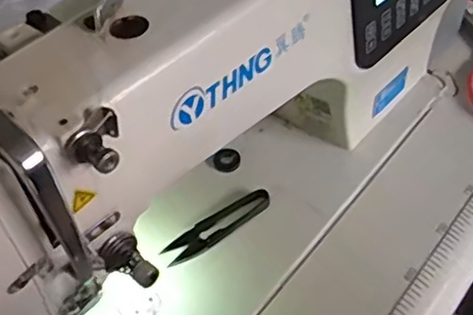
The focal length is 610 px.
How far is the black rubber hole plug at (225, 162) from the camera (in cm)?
56.2
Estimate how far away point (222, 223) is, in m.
0.501
